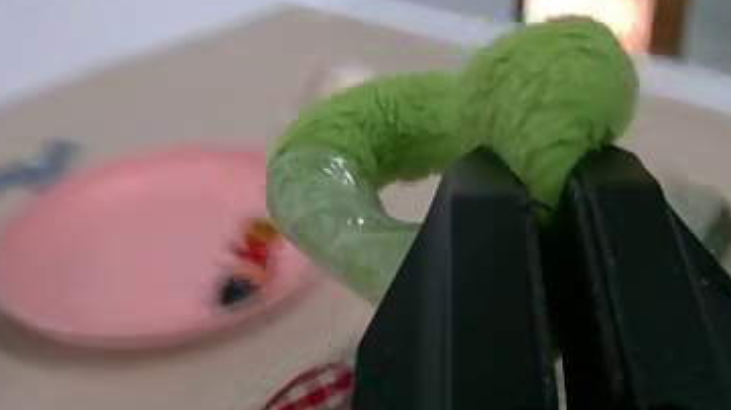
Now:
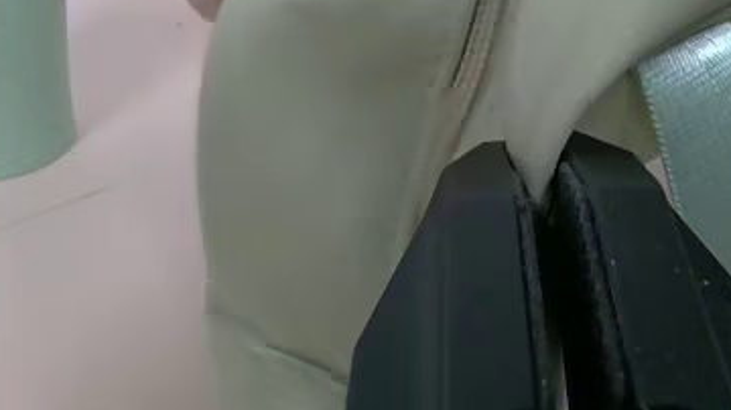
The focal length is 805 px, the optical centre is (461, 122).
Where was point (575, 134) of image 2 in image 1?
moved
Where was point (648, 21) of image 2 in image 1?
out of view
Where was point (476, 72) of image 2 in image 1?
out of view
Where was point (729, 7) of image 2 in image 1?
out of view
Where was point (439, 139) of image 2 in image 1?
out of view
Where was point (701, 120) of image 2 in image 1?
out of view
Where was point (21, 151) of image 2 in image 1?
out of view
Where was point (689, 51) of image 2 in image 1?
out of view
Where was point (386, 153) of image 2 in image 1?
out of view
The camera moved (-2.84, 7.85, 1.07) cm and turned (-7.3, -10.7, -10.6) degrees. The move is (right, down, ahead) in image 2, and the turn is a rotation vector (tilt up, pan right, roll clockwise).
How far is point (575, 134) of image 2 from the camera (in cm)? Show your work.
Same point in image 1: it moved, so can't triangulate
Depth ≈ 9.8 cm
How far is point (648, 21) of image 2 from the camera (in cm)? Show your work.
Same point in image 1: out of view, so can't triangulate
Depth ≈ 9.9 cm
